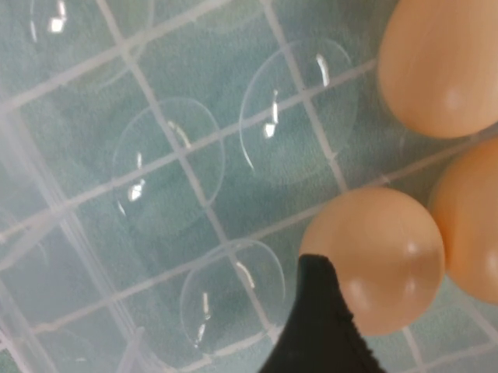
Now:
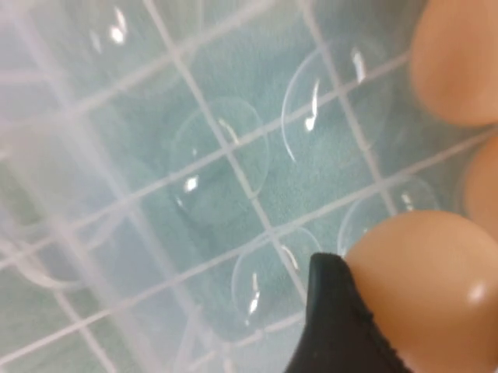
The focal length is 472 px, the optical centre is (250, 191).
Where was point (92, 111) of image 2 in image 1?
[28, 107]
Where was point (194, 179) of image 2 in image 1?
[141, 185]
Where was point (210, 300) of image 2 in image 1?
[157, 320]
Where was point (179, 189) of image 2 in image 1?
[123, 196]
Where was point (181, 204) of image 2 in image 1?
[125, 213]
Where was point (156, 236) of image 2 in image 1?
[97, 249]
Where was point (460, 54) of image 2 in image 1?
[432, 58]
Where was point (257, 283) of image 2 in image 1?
[209, 303]
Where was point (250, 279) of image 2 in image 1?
[201, 299]
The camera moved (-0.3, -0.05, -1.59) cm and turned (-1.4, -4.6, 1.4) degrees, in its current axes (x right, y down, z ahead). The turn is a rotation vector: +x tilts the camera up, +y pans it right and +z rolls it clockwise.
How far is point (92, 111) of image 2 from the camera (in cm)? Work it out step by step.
Same point in image 1: (28, 107)
Lens distortion: small
Corrected for the turn = (28, 107) rotated by (1.4, 4.6, -1.4) degrees = (70, 103)
Disparity in x = 70 - 92 = -22 px
Pixels from centre = 70 - 250 = -180 px
Depth = (focal length * move right - pixels from centre * move ahead) / disparity = (472 * (-0.3) - (-180) * (-1.59)) / (-22) = (-141.6 - 286.2) / (-22) = -427.8 / (-22) = 19.4 cm
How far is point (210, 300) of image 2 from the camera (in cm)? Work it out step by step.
Same point in image 1: (157, 320)
Lens distortion: small
Corrected for the turn = (157, 320) rotated by (1.4, 4.6, -1.4) degrees = (199, 308)
Disparity in x = 199 - 210 = -11 px
Pixels from centre = 199 - 250 = -51 px
Depth = (focal length * move right - pixels from centre * move ahead) / disparity = (472 * (-0.3) - (-51) * (-1.59)) / (-11) = (-141.6 - 81.09) / (-11) = -222.69 / (-11) = 20.2 cm
